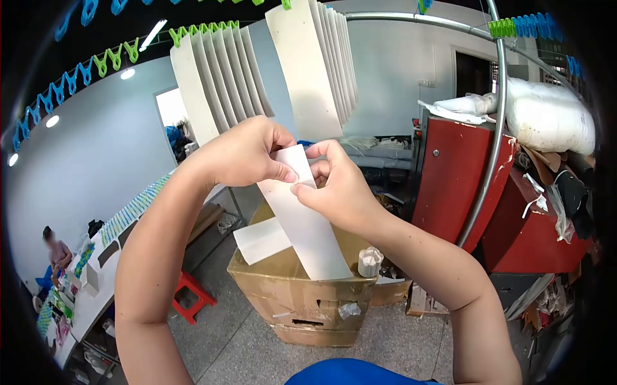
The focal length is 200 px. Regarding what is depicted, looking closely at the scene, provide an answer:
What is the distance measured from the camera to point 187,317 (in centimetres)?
124.3

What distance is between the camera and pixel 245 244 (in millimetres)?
596

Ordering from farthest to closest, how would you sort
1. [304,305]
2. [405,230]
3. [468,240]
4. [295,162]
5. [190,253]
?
[190,253] → [468,240] → [304,305] → [295,162] → [405,230]

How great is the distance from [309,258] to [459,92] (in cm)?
318.4

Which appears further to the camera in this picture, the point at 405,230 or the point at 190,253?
the point at 190,253

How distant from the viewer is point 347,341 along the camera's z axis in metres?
0.902

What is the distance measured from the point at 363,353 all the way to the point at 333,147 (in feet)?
4.531

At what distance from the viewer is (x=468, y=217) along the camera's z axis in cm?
74.5

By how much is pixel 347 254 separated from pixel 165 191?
0.515 metres

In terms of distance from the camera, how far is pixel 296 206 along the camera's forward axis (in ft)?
0.968

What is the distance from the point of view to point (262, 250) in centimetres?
61.3

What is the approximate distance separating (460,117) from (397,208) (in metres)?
1.271

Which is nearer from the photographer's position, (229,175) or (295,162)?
(229,175)

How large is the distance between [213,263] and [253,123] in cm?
193.6

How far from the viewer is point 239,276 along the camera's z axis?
0.612m

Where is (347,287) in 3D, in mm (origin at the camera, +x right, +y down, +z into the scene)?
(123, 289, 551)

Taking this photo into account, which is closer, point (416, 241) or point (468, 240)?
point (416, 241)

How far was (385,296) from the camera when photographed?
3.844 feet

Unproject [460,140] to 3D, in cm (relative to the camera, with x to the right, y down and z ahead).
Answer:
(64.4, -22.6, 61.7)

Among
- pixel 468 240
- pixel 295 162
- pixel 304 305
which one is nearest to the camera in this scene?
pixel 295 162

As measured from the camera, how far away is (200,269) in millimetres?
1659

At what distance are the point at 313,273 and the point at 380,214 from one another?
23.1 centimetres

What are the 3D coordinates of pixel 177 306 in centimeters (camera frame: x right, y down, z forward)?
(-118.4, 102.7, 128.5)
